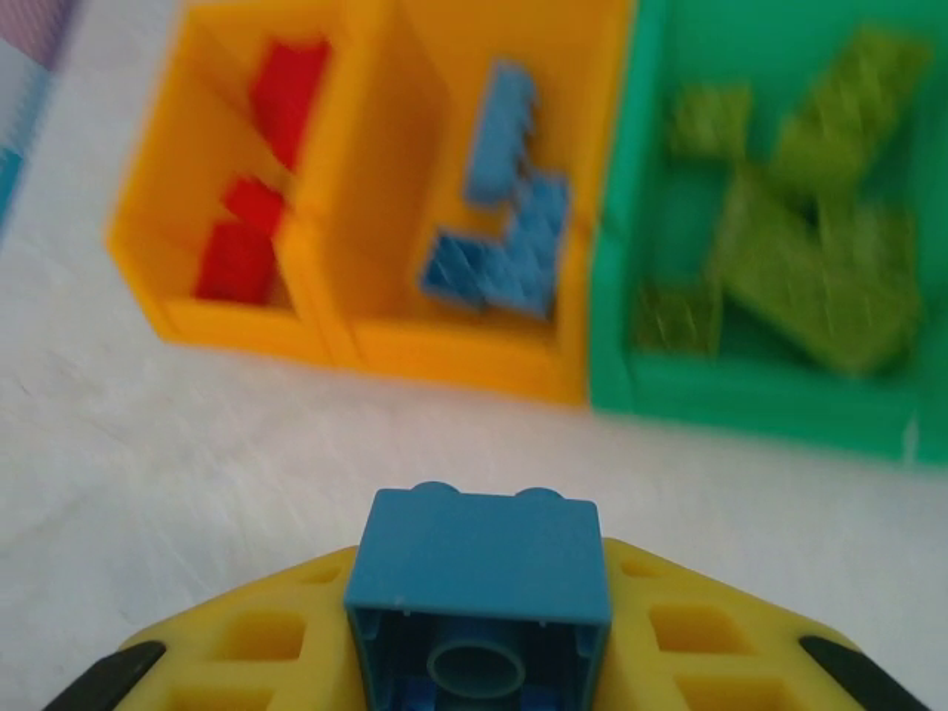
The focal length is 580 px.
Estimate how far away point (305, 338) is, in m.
0.27
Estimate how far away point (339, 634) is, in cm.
6.4
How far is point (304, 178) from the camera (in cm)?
24.9
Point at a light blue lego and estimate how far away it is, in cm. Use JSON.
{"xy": [479, 608], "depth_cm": 6.4}
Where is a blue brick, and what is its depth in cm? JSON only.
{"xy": [455, 262], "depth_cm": 27.6}
